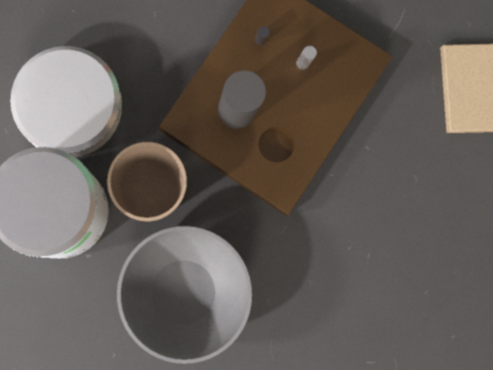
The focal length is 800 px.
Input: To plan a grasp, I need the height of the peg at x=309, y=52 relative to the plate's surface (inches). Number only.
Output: 1.3
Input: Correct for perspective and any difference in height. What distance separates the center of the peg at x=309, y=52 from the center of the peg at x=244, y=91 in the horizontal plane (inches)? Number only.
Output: 2.6
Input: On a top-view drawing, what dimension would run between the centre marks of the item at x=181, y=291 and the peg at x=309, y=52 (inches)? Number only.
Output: 8.1
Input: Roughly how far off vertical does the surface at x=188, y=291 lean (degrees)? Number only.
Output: 90
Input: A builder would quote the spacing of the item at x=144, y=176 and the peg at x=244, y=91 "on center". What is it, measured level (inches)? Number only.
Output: 3.7
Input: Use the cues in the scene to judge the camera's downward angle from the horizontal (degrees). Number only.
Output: 82
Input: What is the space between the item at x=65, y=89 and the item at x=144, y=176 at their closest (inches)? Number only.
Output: 1.0
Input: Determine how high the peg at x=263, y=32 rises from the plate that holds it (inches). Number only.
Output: 0.8
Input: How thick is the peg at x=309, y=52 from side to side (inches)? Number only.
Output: 0.4
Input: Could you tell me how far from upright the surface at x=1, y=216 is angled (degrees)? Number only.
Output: 90
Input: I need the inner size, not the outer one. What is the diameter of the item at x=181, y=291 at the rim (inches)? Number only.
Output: 3.7
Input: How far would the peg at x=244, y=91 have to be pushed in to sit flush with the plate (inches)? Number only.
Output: 2.7
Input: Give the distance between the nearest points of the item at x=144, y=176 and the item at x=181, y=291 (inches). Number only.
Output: 0.3
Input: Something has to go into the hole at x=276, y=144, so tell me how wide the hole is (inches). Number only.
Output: 1.1
